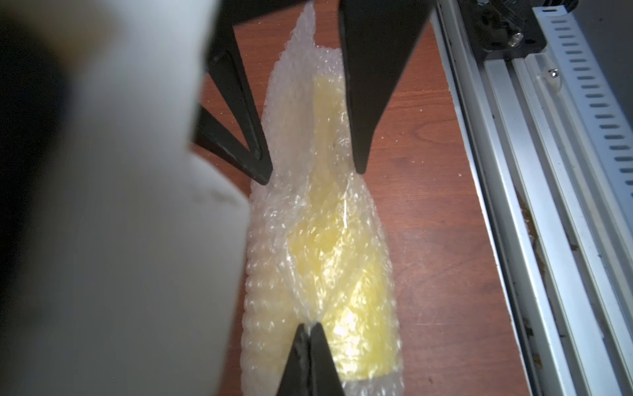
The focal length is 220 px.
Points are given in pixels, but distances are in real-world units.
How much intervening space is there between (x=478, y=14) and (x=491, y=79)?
81 mm

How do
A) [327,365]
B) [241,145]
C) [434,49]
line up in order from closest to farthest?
[327,365], [241,145], [434,49]

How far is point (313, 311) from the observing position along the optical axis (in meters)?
0.103

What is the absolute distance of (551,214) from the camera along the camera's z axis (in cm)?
19.3

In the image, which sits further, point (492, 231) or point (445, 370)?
point (492, 231)

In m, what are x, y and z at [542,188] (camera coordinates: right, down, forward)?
(0.200, -0.008, 0.200)

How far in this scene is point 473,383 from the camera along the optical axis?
158 millimetres

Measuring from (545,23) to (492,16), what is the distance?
0.061 metres

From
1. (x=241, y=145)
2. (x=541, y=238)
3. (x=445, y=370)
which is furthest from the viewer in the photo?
(x=541, y=238)

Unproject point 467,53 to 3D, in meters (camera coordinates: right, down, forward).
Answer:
(0.167, -0.150, 0.251)

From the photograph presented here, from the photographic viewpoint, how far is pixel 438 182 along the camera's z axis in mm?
206

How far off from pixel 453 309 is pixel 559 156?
0.169 metres

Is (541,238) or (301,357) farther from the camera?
(541,238)

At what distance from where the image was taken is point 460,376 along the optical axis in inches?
6.28

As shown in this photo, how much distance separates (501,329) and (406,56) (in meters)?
0.205

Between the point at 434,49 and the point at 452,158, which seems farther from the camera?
the point at 434,49

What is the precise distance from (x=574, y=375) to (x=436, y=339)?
0.097 m

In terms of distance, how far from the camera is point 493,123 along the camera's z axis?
22.3 cm

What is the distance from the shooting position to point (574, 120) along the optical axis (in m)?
0.213

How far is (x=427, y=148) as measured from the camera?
21.8 centimetres

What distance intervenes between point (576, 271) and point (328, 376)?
0.233 meters

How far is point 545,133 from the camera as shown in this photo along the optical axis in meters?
0.216

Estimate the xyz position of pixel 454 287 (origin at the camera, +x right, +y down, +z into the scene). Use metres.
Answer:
(0.111, 0.067, 0.178)
